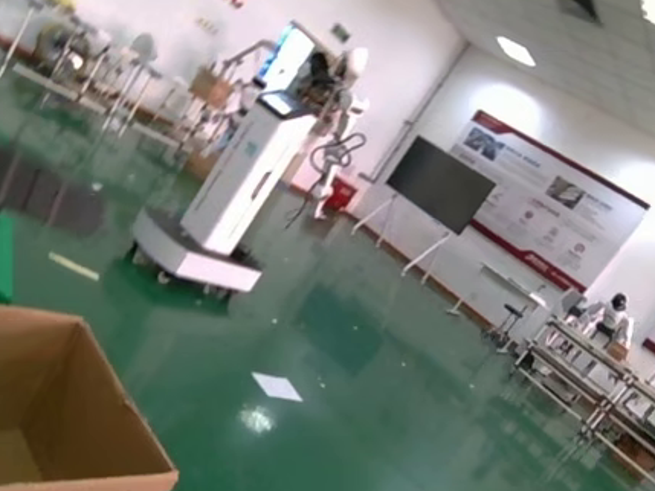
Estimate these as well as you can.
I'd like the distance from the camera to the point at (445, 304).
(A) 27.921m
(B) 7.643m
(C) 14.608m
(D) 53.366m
B
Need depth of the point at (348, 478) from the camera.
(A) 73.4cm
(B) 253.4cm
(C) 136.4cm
B
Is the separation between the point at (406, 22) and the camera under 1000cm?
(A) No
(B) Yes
B
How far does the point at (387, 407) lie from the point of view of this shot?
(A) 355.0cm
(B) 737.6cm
A
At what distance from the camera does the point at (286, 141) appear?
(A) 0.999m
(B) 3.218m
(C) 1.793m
B
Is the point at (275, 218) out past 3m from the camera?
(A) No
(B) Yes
B
